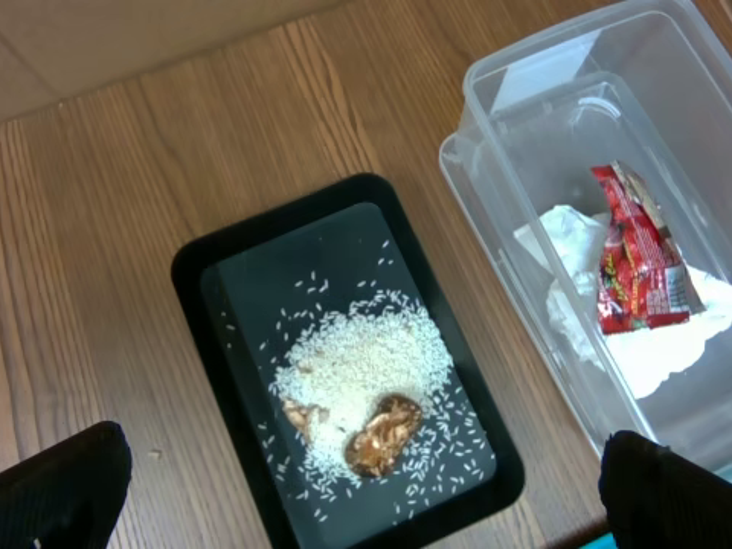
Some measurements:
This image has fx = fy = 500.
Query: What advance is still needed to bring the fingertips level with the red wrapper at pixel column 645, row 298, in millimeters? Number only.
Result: 243
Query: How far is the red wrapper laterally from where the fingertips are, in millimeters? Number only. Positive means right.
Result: 201
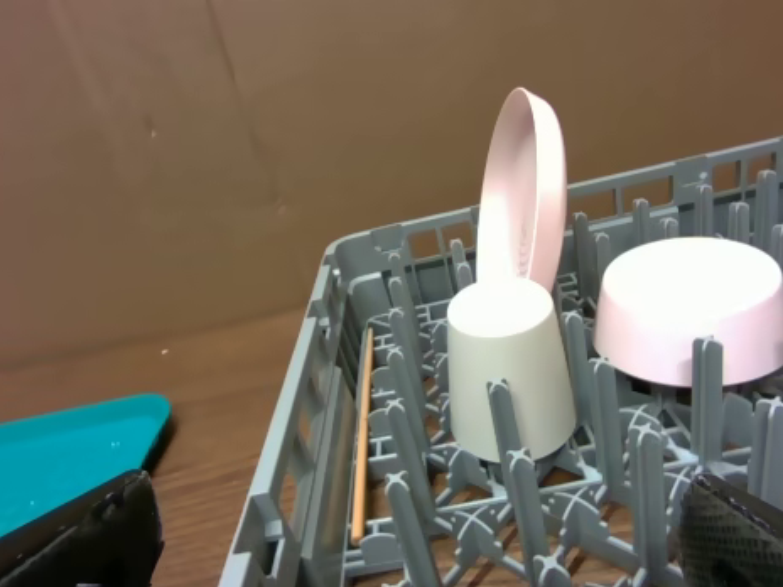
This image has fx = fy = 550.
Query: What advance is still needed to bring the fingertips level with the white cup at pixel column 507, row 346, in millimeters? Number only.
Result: 168
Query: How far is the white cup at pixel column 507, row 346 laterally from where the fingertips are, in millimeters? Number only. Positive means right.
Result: 44
